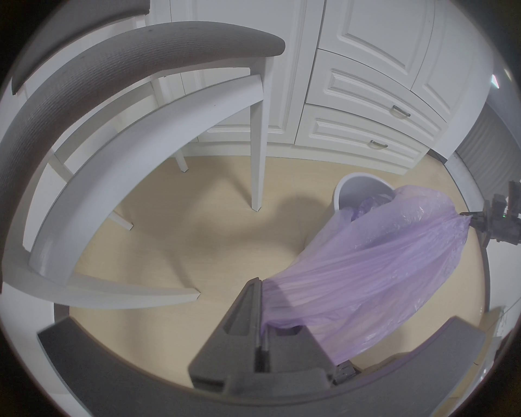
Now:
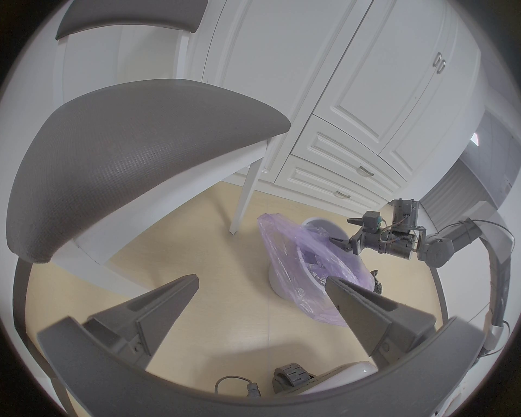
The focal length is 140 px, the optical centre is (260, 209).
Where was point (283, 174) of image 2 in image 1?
[303, 131]
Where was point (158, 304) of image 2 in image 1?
on the gripper
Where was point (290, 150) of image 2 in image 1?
[304, 99]
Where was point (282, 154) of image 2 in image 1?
[296, 106]
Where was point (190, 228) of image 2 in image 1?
[209, 214]
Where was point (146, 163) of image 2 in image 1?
moved
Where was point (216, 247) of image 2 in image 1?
[240, 229]
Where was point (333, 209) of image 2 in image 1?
[370, 164]
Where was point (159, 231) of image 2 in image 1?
[178, 223]
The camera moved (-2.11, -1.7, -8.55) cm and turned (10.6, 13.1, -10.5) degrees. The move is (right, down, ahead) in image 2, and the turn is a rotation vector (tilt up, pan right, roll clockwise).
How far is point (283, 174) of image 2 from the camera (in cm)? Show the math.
In image 1: (303, 131)
Lens distortion: too large to triangulate
Depth: about 65.2 cm
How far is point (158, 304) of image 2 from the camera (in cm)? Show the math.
In image 1: it moves with the camera, so can't triangulate
Depth: about 5.0 cm
